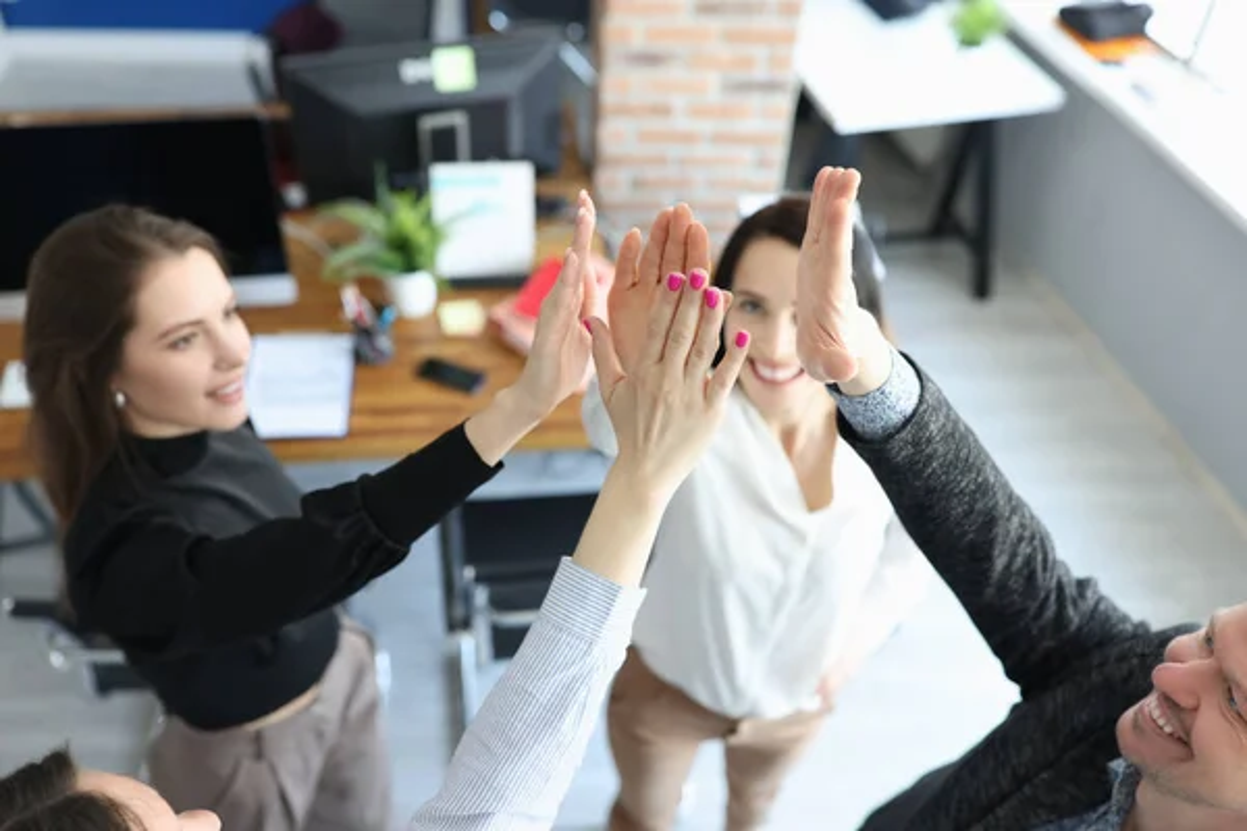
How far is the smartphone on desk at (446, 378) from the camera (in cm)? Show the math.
Opposite edges: (418, 364), (482, 385)
Actual size ~ 13.9 cm
Size in the image = sqrt((482 - 418)**2 + (385 - 364)**2) = 67 px
Focal length ~ 1110 px
Depth = focal length * actual size / size in the image = 1110 * 13.9 / 67 = 230.3 cm
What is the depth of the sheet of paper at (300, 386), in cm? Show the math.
Opposite edges: (246, 385), (353, 385)
Actual size ~ 21.9 cm
Size in the image = 353 - 246 = 107 px
Depth = focal length * actual size / size in the image = 1110 * 21.9 / 107 = 227.2 cm
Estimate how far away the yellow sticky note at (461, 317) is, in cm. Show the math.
Opposite edges: (437, 317), (486, 317)
Actual size ~ 10.9 cm
Size in the image = 486 - 437 = 49 px
Depth = focal length * actual size / size in the image = 1110 * 10.9 / 49 = 246.9 cm
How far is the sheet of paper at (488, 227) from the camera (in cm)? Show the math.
Opposite edges: (481, 161), (481, 279)
Actual size ~ 26.5 cm
Size in the image = 279 - 161 = 118 px
Depth = focal length * actual size / size in the image = 1110 * 26.5 / 118 = 249.3 cm
